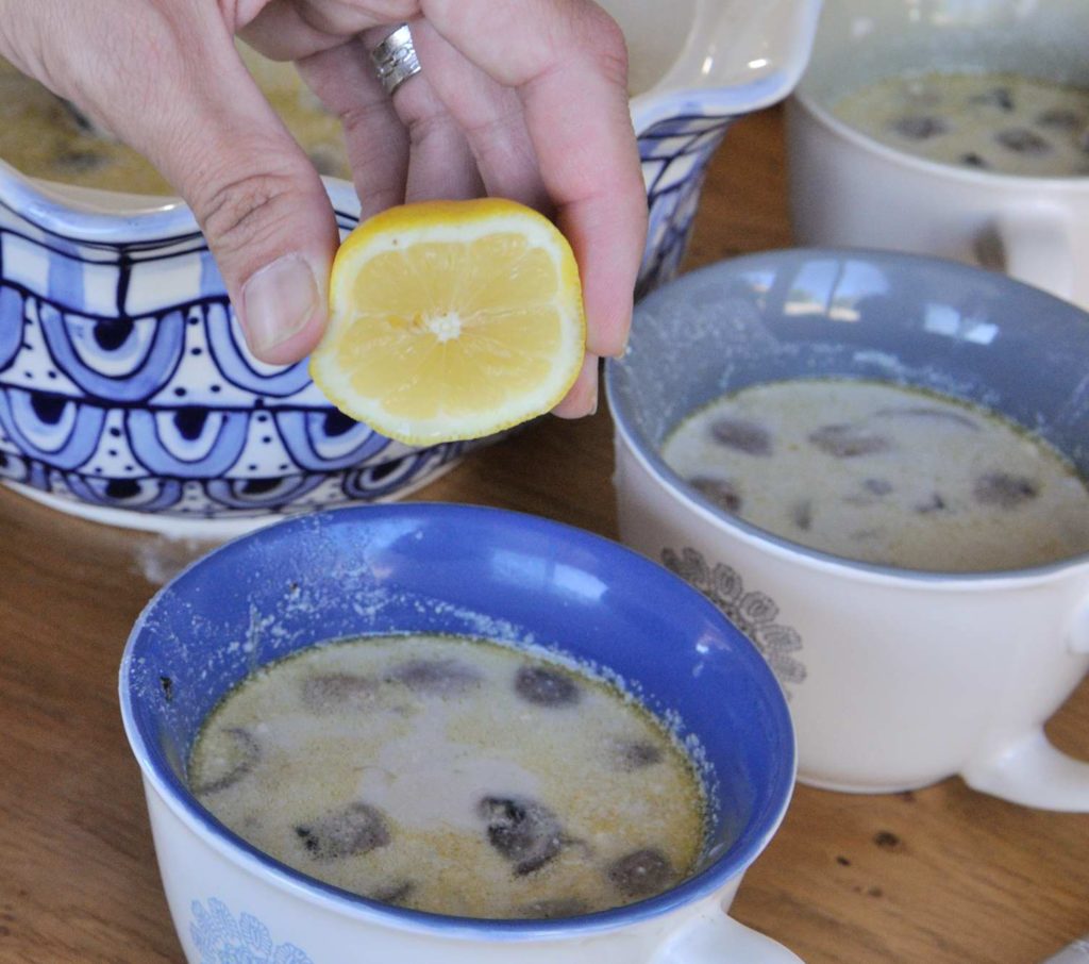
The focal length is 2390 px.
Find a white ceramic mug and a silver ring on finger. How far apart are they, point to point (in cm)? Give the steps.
White ceramic mug: at (452, 600), depth ≈ 48.6 cm
Silver ring on finger: at (396, 59), depth ≈ 49.7 cm
Gap in the image plane ≈ 11.3 cm
Depth gap = 49.7 − 48.6 = 1.1 cm
Total distance = √(gap in the image plane² + depth gap²) = √(11.3² + 1.1²) = 11.4 cm
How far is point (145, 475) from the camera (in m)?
0.510
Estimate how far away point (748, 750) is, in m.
0.443
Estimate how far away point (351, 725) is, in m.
0.464
